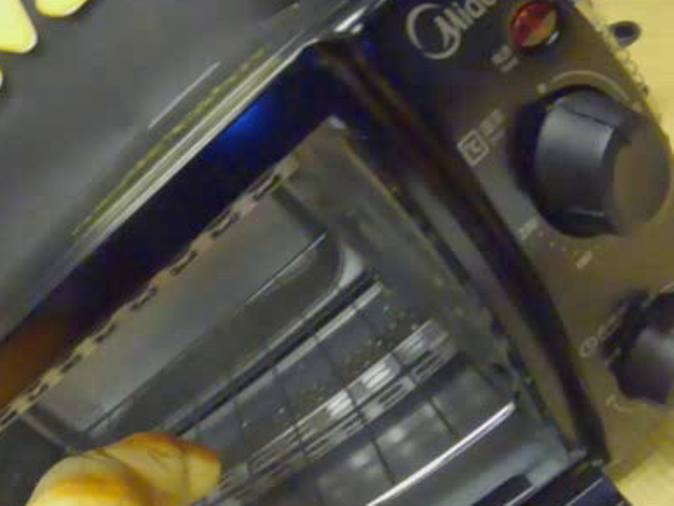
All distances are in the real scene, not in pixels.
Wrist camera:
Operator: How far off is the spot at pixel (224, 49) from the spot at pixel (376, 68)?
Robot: About 52.7 centimeters, straight-line.
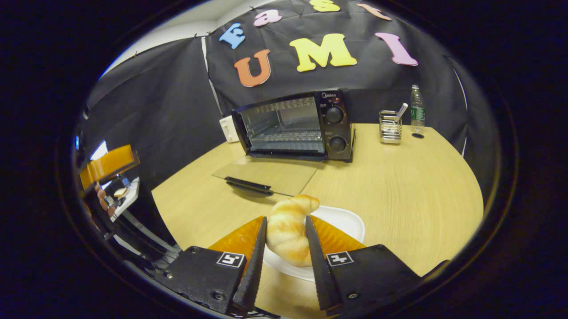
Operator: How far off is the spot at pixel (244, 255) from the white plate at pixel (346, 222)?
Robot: About 16.8 centimeters, straight-line.
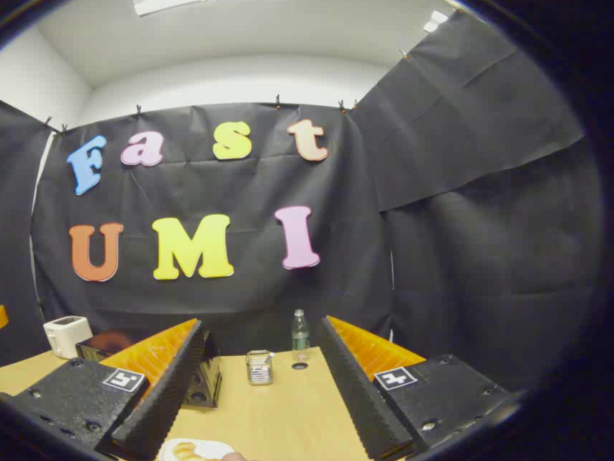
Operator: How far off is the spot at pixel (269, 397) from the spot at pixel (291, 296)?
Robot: About 52.6 centimeters, straight-line.
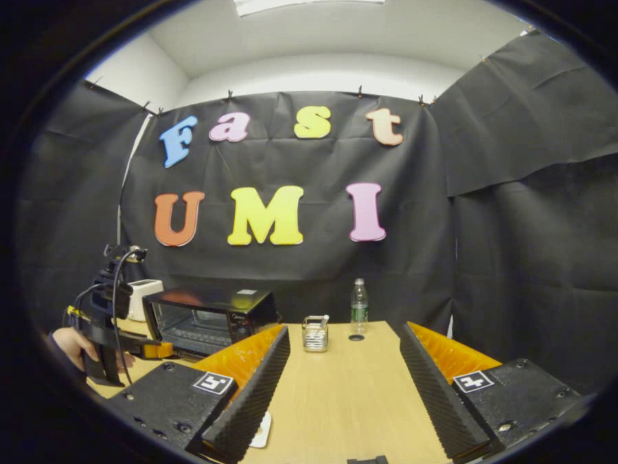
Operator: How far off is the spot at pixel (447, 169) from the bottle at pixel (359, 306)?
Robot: About 88.1 centimeters, straight-line.
